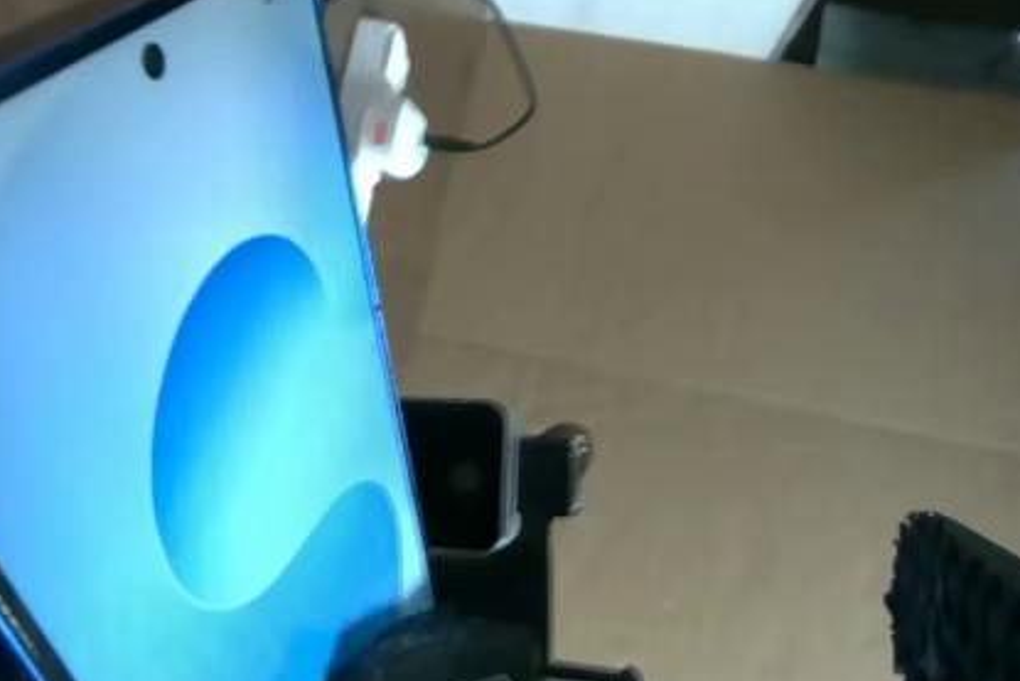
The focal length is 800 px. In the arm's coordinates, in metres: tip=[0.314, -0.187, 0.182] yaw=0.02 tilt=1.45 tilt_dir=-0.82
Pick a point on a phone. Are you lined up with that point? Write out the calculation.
Phone: at (87, 323)
Going straight down, the gripper lands at: (273, 505)
Error right in the picture ~ 0.013 m, ignoring height (the point only appears left of the landing spot because of the viewpoint)
Error up in the picture ~ 0.038 m
Picture right, in the arm's axes = (cos(yaw), sin(yaw)) = (cos(0.02), sin(0.02)) = (1.000, 0.020)
Picture up, in the arm's axes = (-sin(yaw), cos(yaw)) = (-0.020, 1.000)
Move = error right * picture right + error up * picture up = 0.013 * (1.000, 0.020) + 0.038 * (-0.020, 1.000) = (0.012, 0.038) m
New position = tip + move = (0.314, -0.187) + (0.012, 0.038) = (0.326, -0.149) m
Length of the move = sqrt(0.012**2 + 0.038**2) = 0.040 m
Lined up (within 0.02 m)? 0.040 >= 0.02, so no
